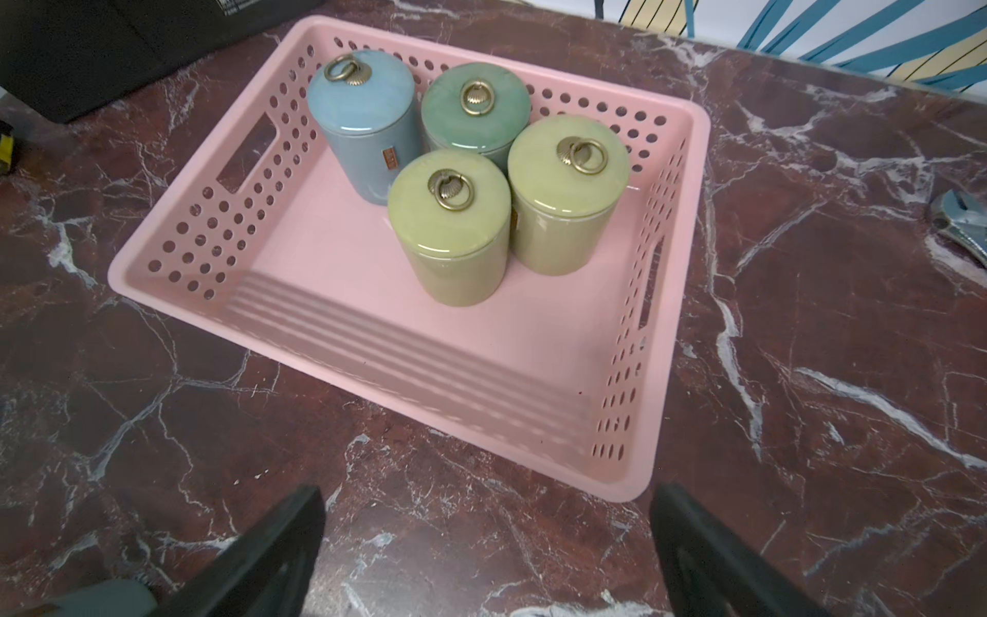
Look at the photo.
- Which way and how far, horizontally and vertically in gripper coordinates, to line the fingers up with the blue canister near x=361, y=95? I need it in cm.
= left by 9.1, up by 10.2
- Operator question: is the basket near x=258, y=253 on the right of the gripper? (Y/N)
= N
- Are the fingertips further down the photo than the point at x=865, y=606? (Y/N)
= N
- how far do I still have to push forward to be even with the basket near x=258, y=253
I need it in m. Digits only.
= 0.233
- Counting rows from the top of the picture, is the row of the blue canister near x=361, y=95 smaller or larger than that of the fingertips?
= smaller
